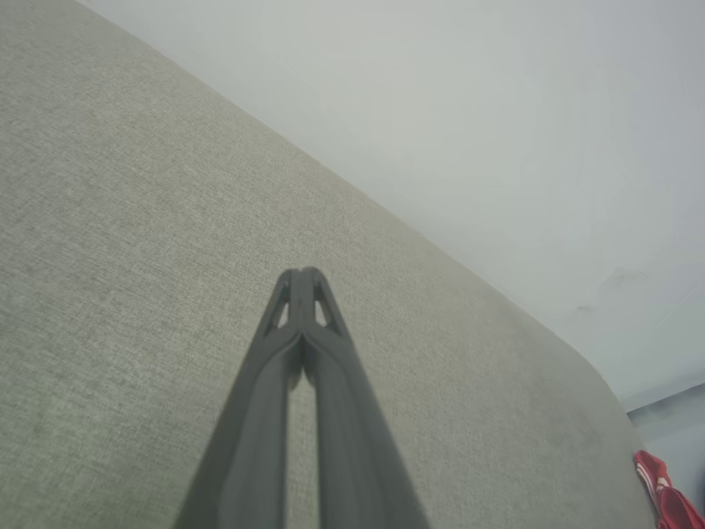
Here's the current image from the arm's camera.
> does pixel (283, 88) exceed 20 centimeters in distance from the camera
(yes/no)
yes
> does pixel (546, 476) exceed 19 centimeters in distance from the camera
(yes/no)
yes
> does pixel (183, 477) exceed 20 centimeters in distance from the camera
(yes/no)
no
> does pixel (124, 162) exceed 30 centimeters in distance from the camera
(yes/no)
no
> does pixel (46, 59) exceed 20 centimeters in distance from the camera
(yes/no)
yes
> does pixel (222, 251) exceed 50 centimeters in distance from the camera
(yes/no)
no
